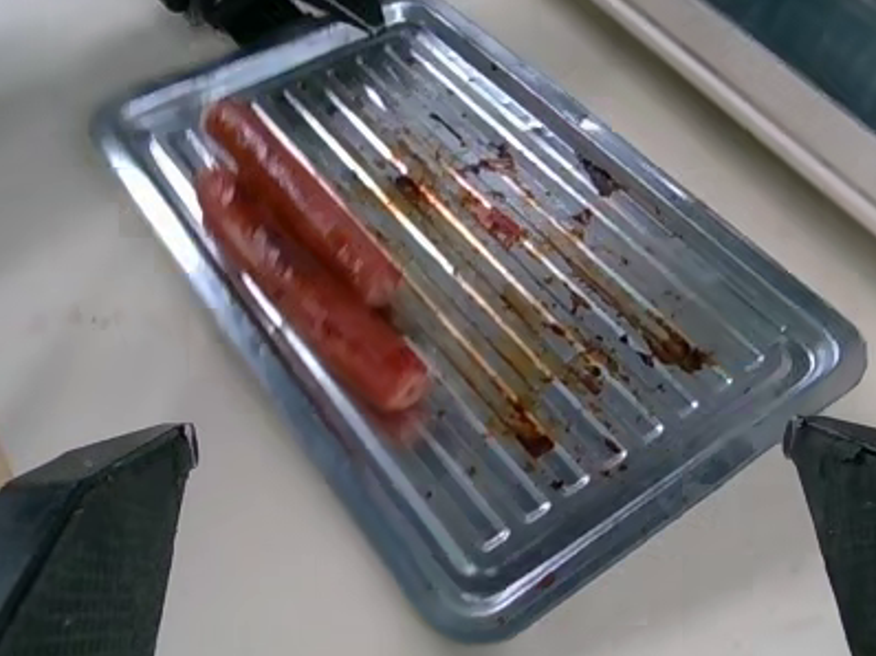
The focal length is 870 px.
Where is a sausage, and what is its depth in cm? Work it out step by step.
Location: (274, 175)
Endpoints: (282, 221), (322, 183)
Size in pixels = √((322 − 282)² + (221 − 183)²) = 55 px
Real size ≈ 1.8 cm
Distance from the camera = focal length × real size / size in pixels = 870 × 1.8 / 55 = 28.5 cm
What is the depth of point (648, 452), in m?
0.240
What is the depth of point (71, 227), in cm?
29.9
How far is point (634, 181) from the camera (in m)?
0.312
